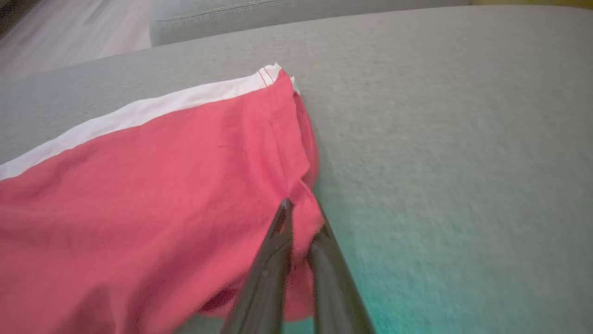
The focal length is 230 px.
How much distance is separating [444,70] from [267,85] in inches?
5.23

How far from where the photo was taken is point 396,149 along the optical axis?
5.41 inches

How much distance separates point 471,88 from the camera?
154 millimetres

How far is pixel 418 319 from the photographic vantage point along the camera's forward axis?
10.0 centimetres

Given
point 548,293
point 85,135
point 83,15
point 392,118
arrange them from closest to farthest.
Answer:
point 548,293 → point 392,118 → point 85,135 → point 83,15

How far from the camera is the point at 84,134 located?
17.4 centimetres

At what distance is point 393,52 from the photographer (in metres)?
0.183

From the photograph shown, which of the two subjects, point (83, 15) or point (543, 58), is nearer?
point (543, 58)

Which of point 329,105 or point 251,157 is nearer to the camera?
point 251,157

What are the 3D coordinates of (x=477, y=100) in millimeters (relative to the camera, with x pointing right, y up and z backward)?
(121, 56, -148)

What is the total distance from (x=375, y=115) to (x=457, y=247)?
91 millimetres

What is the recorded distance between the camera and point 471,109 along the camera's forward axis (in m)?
0.145

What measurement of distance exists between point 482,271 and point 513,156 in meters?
0.072

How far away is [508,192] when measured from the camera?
11.8 centimetres

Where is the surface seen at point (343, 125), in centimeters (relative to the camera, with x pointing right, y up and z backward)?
(3.1, 3.9, -15.0)

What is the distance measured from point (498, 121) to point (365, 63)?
0.100 meters

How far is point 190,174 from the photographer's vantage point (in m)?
0.141

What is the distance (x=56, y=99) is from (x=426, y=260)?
0.365m

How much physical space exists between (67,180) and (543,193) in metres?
0.295

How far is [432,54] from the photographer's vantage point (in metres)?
0.176

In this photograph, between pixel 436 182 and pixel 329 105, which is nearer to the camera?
pixel 436 182

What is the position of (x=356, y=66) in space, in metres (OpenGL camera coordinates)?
(0.047, 0.094, -0.179)

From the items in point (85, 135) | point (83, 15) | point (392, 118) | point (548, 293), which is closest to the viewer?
point (548, 293)
